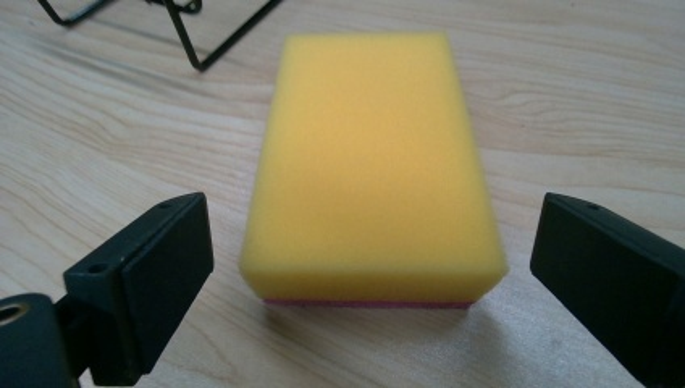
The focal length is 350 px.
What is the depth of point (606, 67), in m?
0.18
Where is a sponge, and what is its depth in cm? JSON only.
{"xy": [372, 231], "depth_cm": 8.5}
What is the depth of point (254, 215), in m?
0.09
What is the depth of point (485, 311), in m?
0.11
